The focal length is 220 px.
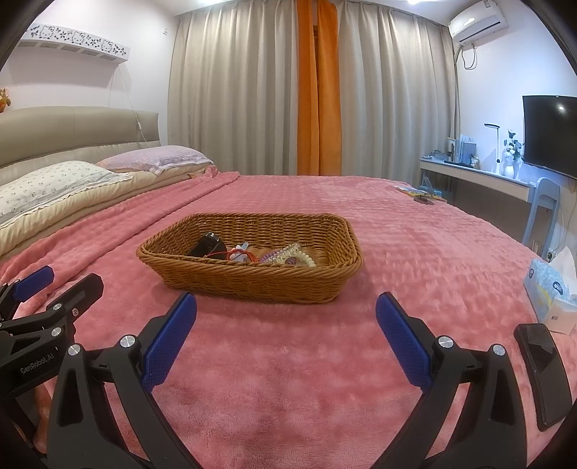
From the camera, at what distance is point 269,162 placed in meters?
2.03

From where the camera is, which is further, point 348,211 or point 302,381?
point 348,211

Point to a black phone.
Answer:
[544,371]

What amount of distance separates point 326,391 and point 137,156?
45.07 inches

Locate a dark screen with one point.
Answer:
[550,133]

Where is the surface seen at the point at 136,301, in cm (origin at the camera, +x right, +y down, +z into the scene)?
(-20.2, 8.9, 23.7)

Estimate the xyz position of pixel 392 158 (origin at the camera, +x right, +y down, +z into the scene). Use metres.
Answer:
(1.024, -0.741, 1.914)

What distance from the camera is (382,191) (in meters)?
0.97

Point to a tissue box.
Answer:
(550, 299)

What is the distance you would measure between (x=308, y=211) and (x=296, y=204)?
87 millimetres

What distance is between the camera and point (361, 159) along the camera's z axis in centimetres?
197.1

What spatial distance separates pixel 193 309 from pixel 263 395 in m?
0.10

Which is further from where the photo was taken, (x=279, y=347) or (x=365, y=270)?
(x=365, y=270)

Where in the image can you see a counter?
[479,177]

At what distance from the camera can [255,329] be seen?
215 mm

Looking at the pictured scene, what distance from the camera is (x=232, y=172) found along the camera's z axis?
1376 mm

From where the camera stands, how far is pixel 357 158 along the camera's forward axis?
1973mm

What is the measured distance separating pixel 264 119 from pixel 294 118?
275mm

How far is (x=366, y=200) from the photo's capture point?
0.76 m

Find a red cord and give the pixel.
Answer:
(245, 256)

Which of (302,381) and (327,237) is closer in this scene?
(302,381)

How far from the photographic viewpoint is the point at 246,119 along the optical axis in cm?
188.0
